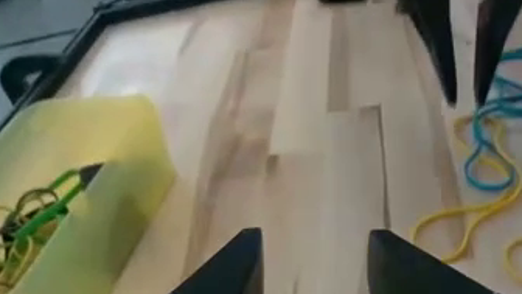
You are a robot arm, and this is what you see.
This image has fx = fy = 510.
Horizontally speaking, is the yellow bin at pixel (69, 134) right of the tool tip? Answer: No.
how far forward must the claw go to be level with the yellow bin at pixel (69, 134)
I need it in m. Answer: The yellow bin at pixel (69, 134) is 0.299m ahead.
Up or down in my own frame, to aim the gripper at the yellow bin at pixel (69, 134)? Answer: It's down in the gripper's frame.
